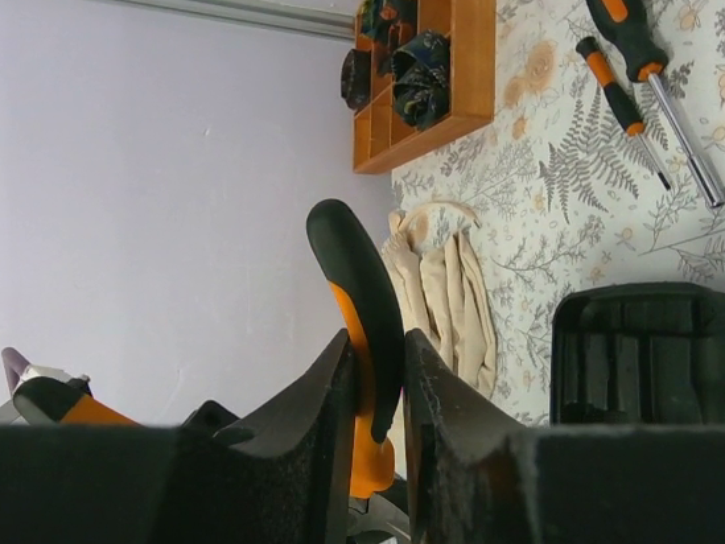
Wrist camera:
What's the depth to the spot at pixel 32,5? 28.4 inches.
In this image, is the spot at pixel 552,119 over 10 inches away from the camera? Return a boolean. True
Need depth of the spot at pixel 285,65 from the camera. 32.5 inches.
